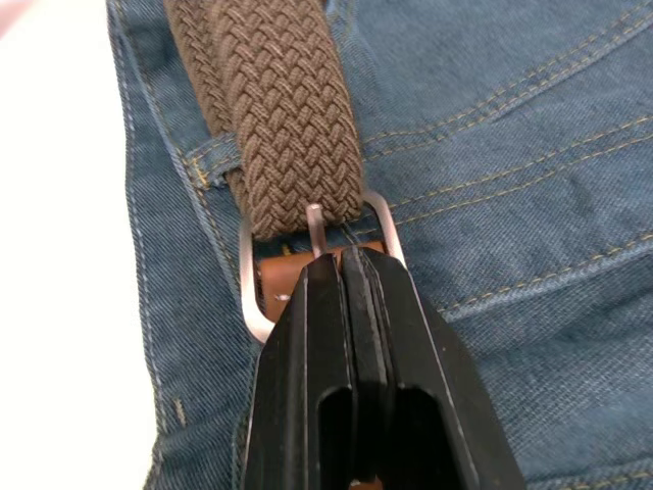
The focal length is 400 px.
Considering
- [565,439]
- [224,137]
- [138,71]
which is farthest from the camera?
[138,71]

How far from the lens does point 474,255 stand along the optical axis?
9.9 centimetres

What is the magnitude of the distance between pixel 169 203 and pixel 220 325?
0.049 m

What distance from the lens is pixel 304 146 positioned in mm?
91

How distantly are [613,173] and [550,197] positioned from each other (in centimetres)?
2.0

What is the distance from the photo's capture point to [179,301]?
10.8cm

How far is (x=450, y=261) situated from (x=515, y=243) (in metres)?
0.018

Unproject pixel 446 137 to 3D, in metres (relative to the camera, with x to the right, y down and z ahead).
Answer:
(0.036, -0.031, 0.122)

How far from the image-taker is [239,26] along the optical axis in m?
0.091

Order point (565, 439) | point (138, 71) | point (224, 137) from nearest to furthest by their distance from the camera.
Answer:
point (565, 439), point (224, 137), point (138, 71)

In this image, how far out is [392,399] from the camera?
0.190 ft

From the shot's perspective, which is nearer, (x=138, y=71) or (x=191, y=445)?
(x=191, y=445)

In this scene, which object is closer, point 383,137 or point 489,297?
point 489,297

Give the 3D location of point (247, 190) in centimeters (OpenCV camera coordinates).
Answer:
(-1.9, -1.2, 9.5)

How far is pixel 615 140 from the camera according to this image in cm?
11.7

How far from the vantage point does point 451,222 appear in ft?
0.348

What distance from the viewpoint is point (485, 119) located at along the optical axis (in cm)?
12.2

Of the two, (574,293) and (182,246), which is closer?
(574,293)

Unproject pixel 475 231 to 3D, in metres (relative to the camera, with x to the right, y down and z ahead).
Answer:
(0.038, -0.002, 0.102)

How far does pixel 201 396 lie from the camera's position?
0.332 ft

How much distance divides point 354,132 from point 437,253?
36 mm

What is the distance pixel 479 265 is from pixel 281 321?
5.3 centimetres

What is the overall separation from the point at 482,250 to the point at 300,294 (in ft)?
0.169
